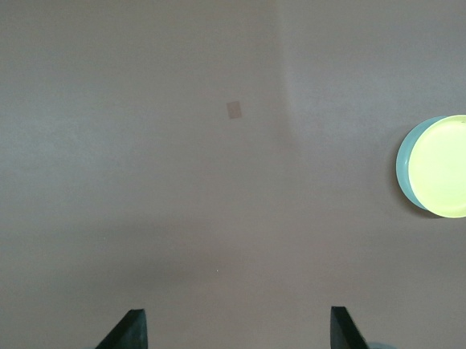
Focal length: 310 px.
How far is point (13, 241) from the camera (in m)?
0.588
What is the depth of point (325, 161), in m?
0.583
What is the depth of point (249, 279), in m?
0.610
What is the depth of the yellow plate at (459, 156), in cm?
55.9
